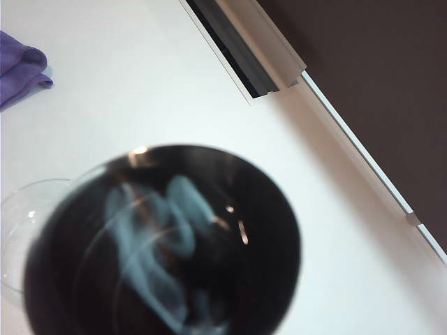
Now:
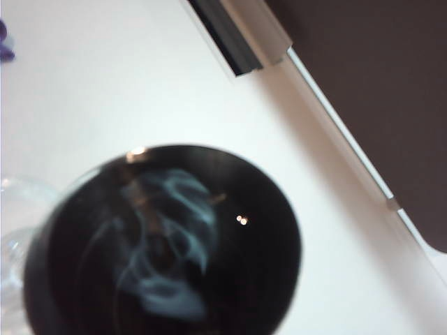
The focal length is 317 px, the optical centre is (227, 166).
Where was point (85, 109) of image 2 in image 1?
[115, 130]
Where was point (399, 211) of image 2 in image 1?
[419, 226]
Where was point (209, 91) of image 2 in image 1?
[228, 112]
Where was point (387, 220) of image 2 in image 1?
[407, 236]
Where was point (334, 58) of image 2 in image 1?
[347, 78]
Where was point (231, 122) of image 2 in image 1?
[249, 140]
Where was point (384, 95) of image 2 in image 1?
[397, 112]
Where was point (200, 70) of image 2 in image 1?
[219, 93]
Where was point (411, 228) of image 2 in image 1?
[432, 243]
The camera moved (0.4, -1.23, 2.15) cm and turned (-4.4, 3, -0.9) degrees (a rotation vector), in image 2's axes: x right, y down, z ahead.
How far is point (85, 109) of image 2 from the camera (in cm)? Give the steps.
Same point in image 1: (115, 130)
Lens distortion: small
With the camera's turn undone = (115, 130) rotated by (4.4, -3, 0.9) degrees = (95, 102)
Disparity in x = 95 − 85 = 10 px
Pixels from centre = 95 − 227 = -132 px
Depth = (focal length × move right − pixels from centre × move ahead) ÷ disparity = (317 × 0.4 − (-132) × 2.15) ÷ 10 = (126.8 − (-283.8)) ÷ 10 = 410.6 ÷ 10 = 41.1 cm
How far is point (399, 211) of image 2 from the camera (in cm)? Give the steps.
Same point in image 1: (419, 226)
Lens distortion: small
With the camera's turn undone = (419, 226) rotated by (4.4, -3, 0.9) degrees = (394, 202)
Disparity in y = 202 − 211 = -9 px, too small to triangulate
Depth by eye ≈ 55.9 cm
